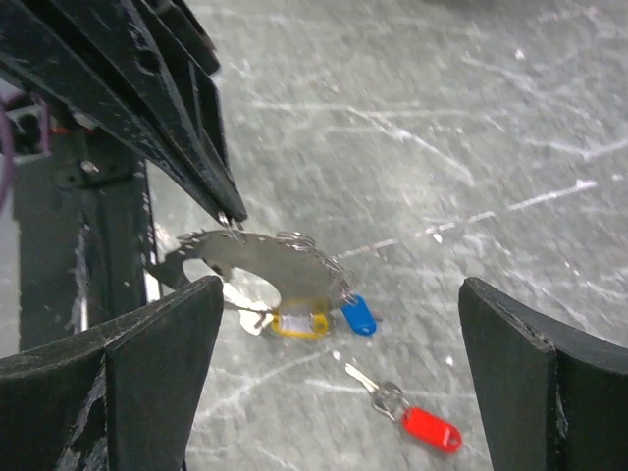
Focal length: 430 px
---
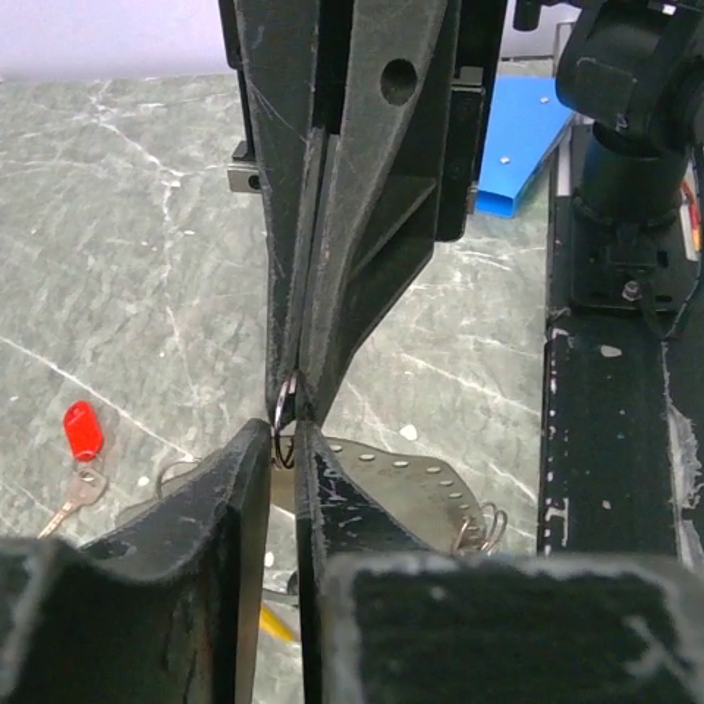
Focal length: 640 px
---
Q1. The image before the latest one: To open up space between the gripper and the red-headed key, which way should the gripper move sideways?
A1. left

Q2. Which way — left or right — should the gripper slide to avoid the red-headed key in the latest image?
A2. right

